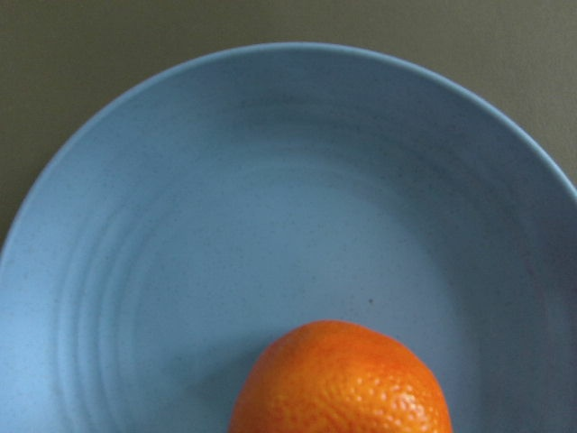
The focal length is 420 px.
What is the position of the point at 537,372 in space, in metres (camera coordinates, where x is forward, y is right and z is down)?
(0.151, 0.090, 0.057)

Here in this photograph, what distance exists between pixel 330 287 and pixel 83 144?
10.8cm

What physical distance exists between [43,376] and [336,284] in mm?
124

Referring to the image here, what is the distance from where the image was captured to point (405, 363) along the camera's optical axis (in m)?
0.13

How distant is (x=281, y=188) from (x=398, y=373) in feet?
0.27

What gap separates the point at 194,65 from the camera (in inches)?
5.77

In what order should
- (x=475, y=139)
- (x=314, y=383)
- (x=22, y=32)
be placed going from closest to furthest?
(x=314, y=383)
(x=475, y=139)
(x=22, y=32)

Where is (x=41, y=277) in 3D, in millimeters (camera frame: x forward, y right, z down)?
(166, -99, 25)

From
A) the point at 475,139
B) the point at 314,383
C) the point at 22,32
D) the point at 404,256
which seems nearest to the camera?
the point at 314,383

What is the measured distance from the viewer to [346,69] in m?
0.14

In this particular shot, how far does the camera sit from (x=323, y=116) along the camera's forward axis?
0.16 m

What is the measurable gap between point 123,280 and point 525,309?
15.8 centimetres

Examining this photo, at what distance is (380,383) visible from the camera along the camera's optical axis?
120 millimetres

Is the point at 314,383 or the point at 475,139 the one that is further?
the point at 475,139

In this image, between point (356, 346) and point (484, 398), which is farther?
point (484, 398)

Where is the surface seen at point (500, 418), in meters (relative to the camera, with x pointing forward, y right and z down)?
(0.157, 0.080, 0.077)

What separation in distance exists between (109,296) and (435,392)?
0.431 ft

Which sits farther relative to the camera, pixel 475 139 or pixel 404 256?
pixel 404 256

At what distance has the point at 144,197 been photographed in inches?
6.73

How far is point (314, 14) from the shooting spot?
0.570 ft

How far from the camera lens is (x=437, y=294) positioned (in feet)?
0.53

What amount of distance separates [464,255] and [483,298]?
0.02 metres

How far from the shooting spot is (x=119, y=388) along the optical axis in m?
0.18
